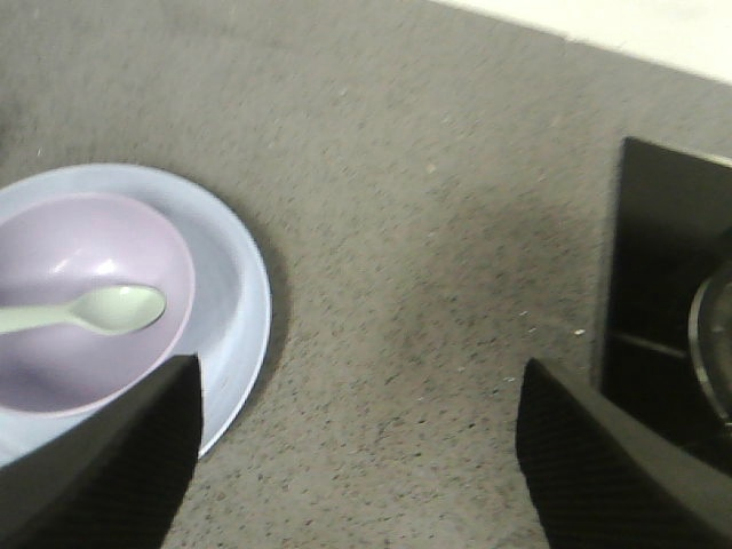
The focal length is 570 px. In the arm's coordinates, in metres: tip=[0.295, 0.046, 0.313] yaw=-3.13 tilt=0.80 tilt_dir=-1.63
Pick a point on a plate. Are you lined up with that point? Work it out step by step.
Plate: pixel (227, 331)
Spot straight below the gripper: (329, 472)
Error right in the picture: about -0.069 m
Error up in the picture: about 0.085 m
Picture right, in the arm's axes = (cos(yaw), sin(yaw)) = (cos(-3.13), sin(-3.13)) = (-1.000, -0.012)
Picture up, in the arm's axes = (-sin(yaw), cos(yaw)) = (0.012, -1.000)
Move = error right * picture right + error up * picture up = -0.069 * (-1.000, -0.012) + 0.085 * (0.012, -1.000) = (0.070, -0.084) m
New position = tip + move = (0.295, 0.046) + (0.070, -0.084) = (0.365, -0.038) m
Length of the move = sqrt(0.070^2 + (-0.084)^2) = 0.109 m
Lined up (within 0.02 m)? 0.109 >= 0.02, so no
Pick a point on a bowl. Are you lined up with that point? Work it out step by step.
Bowl: pixel (72, 245)
Spot straight below the gripper: (329, 472)
Error right in the picture: about -0.167 m
Error up in the picture: about 0.133 m
Picture right, in the arm's axes = (cos(yaw), sin(yaw)) = (cos(-3.13), sin(-3.13)) = (-1.000, -0.012)
Picture up, in the arm's axes = (-sin(yaw), cos(yaw)) = (0.012, -1.000)
Move = error right * picture right + error up * picture up = -0.167 * (-1.000, -0.012) + 0.133 * (0.012, -1.000) = (0.169, -0.131) m
New position = tip + move = (0.295, 0.046) + (0.169, -0.131) = (0.464, -0.085) m
Length of the move = sqrt(0.169^2 + (-0.131)^2) = 0.214 m
Lined up (within 0.02 m)? 0.214 >= 0.02, so no
